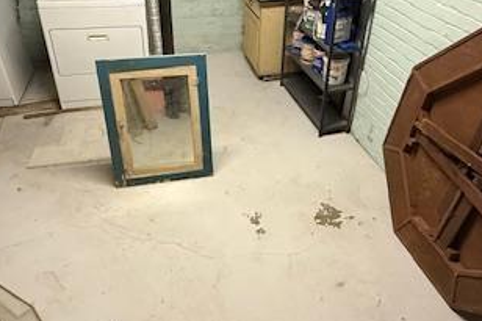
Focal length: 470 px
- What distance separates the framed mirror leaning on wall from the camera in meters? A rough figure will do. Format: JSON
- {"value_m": 2.6}
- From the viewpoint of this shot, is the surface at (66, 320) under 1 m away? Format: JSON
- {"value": false}
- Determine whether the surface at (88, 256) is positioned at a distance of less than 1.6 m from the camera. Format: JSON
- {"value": false}
